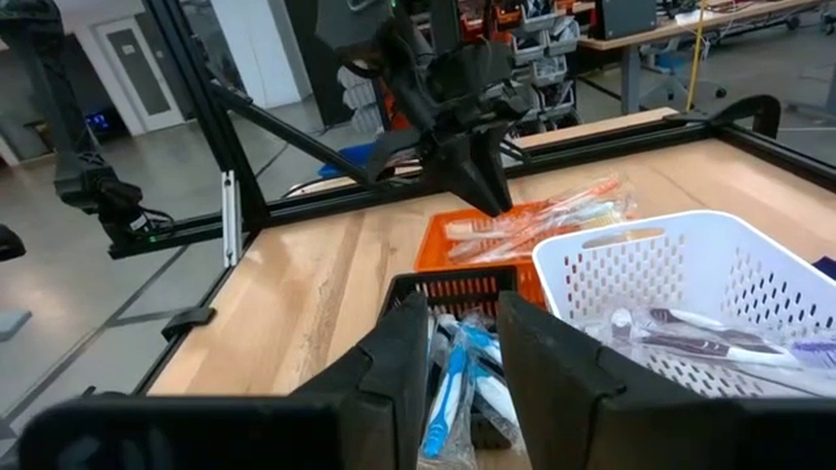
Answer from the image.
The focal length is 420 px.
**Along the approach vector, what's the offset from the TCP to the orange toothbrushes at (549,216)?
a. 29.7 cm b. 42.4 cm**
a. 29.7 cm

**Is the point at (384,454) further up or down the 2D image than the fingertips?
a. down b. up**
a. down

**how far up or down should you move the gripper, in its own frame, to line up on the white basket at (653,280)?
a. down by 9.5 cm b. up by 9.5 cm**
a. down by 9.5 cm

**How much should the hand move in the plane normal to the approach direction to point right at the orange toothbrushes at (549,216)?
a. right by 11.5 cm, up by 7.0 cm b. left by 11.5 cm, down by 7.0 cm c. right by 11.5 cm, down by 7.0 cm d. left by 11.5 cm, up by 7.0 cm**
c. right by 11.5 cm, down by 7.0 cm

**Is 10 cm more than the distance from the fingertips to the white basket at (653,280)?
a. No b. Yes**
a. No

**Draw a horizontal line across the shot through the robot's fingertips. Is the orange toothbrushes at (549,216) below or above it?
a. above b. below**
a. above

